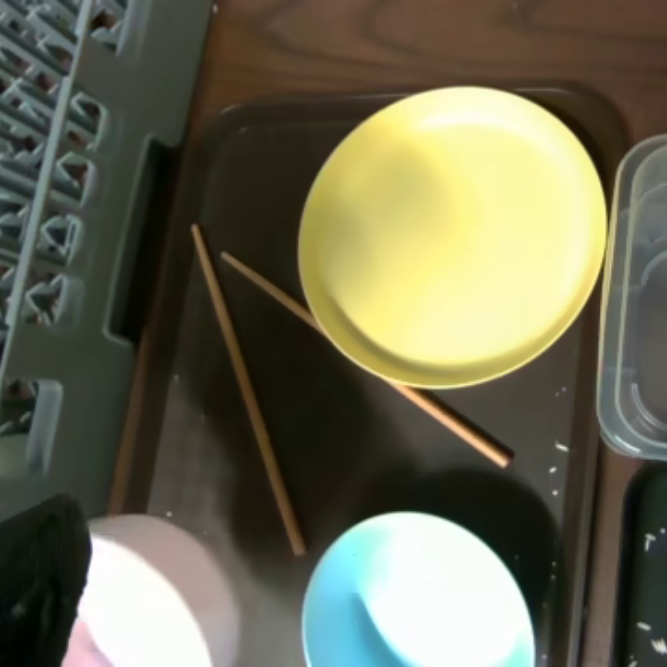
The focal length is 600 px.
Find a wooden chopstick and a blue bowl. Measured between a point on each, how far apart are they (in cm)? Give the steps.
Wooden chopstick: pixel (412, 395), depth ≈ 36.2 cm
Blue bowl: pixel (412, 601), depth ≈ 34.0 cm
Difference in the image plane ≈ 11.4 cm
Depth difference = 36.2 - 34.0 = 2.2 cm
Straight-line distance = √(difference in the image plane² + depth difference²) = √(11.4² + 2.2²) = 11.6 cm
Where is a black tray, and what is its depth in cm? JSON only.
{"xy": [371, 460], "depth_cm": 36.6}
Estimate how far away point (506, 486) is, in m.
0.338
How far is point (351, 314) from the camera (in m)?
0.384
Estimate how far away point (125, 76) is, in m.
0.407
